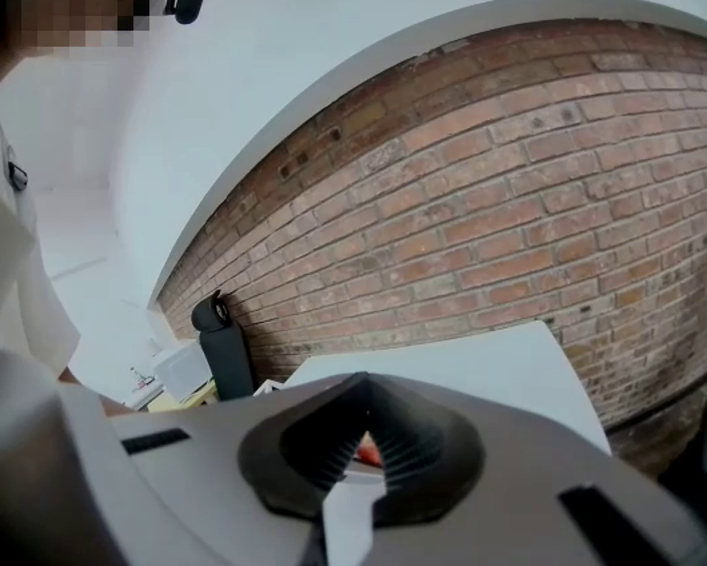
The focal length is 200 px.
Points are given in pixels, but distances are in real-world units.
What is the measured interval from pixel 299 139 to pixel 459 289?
0.581 meters

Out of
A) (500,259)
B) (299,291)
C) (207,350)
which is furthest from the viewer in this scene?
(207,350)

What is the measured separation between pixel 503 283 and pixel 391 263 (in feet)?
0.916

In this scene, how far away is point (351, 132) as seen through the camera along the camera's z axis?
42.4 centimetres

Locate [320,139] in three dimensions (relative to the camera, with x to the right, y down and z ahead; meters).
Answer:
(-0.093, -0.371, 0.460)

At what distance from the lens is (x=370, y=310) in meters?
0.581

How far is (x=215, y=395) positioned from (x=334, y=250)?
1057mm

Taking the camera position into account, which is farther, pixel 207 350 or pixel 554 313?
pixel 207 350

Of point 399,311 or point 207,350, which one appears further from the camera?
point 207,350

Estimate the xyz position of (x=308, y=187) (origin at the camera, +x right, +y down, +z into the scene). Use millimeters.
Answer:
(-127, -262, 526)

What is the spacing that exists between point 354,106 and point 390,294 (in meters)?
0.490

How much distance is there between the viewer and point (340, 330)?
65.8cm

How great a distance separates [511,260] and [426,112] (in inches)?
15.07

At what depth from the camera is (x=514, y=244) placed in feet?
1.172

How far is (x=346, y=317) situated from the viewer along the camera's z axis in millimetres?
629

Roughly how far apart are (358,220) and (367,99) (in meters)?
0.302

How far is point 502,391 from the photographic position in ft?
0.930

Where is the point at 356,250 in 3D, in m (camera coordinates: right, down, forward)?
(0.008, -0.087, 0.532)

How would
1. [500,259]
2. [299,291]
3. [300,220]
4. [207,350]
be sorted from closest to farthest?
[500,259]
[300,220]
[299,291]
[207,350]

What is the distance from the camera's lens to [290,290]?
69.5cm

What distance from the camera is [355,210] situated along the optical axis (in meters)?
0.496

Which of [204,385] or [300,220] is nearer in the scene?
[300,220]

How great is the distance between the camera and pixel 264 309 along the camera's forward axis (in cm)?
80.0
